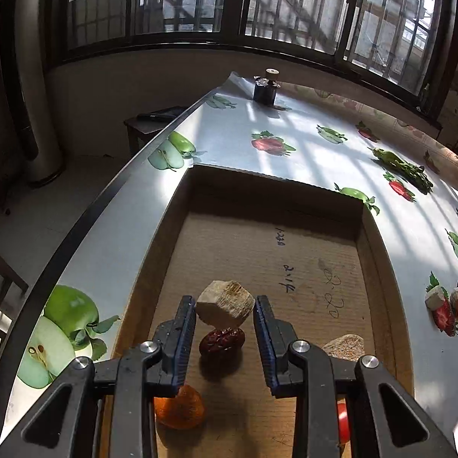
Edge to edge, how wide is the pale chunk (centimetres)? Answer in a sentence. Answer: In reality, the pale chunk is 2.6 cm wide.
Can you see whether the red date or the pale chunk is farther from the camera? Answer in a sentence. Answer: Comparing how far the red date and the pale chunk are from the camera, the farther is the red date.
